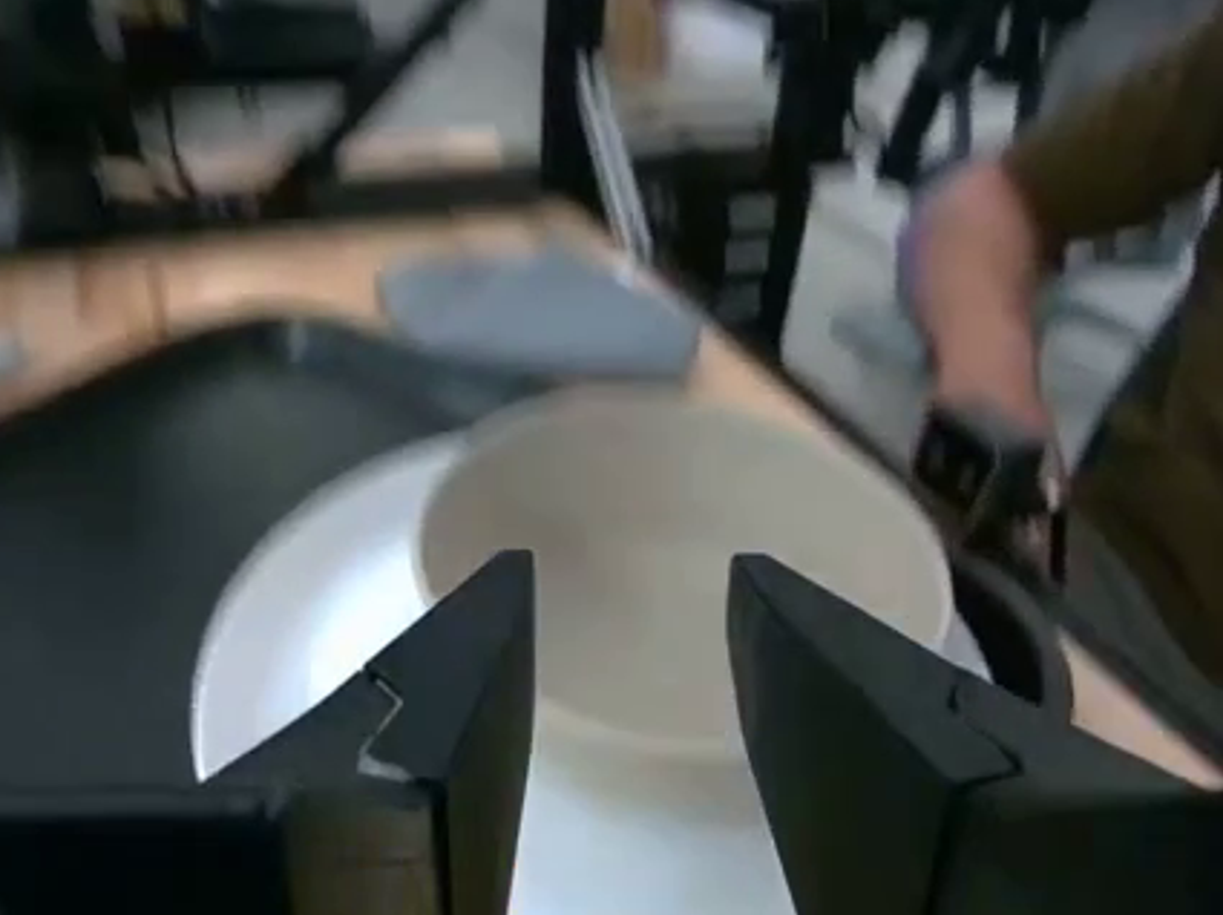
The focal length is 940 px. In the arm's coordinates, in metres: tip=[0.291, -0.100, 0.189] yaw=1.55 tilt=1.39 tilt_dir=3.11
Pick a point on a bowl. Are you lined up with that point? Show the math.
Bowl: pixel (640, 481)
Spot straight below the gripper: below the picture
Error right in the picture ≈ 0.032 m
Error up in the picture ≈ 0.235 m
Picture right, in the arm's axes = (cos(yaw), sin(yaw)) = (cos(1.55), sin(1.55)) = (0.021, 1.000)
Picture up, in the arm's axes = (-sin(yaw), cos(yaw)) = (-1.000, 0.021)
Move = error right × picture right + error up × picture up = 0.032 × (0.021, 1.000) + 0.235 × (-1.000, 0.021) = (-0.234, 0.037) m
Target = tip + move = (0.291, -0.100) + (-0.234, 0.037) = (0.057, -0.063) m
Distance to move = √((-0.234)² + 0.037²) = 0.237 m
Lined up (within 0.02 m)? 0.237 ≥ 0.02, so no
